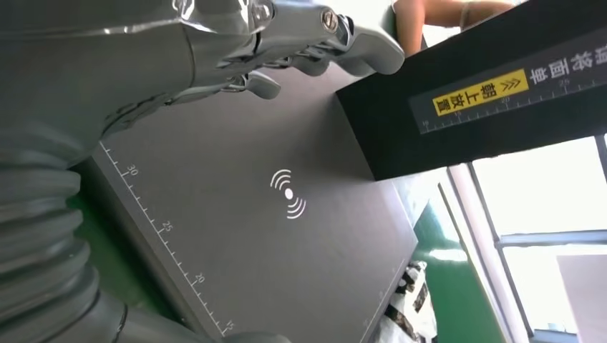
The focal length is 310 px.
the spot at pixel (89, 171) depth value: 8.3 inches
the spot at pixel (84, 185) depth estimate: 8.4 inches
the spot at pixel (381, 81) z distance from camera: 16.3 inches
